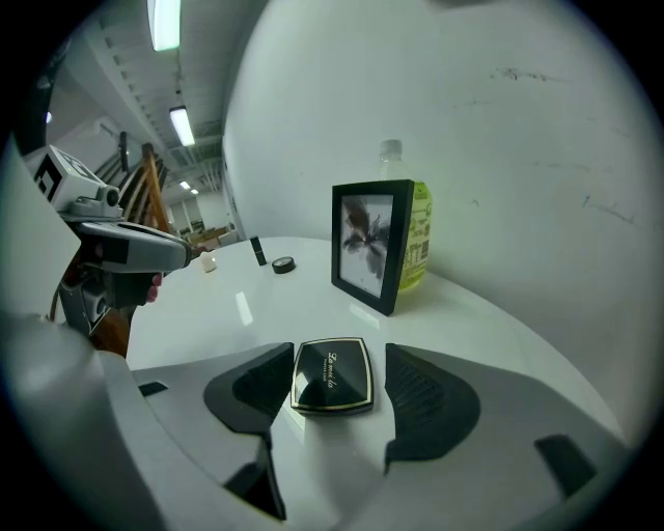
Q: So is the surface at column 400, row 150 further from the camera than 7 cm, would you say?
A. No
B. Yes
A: B.
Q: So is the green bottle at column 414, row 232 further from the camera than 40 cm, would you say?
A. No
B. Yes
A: A.
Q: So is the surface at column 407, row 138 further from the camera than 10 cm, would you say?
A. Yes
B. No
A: A.
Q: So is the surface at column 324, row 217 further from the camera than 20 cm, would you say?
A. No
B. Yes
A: B.
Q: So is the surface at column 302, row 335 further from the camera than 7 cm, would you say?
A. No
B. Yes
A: B.
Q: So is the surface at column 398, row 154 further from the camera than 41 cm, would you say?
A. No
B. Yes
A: A.
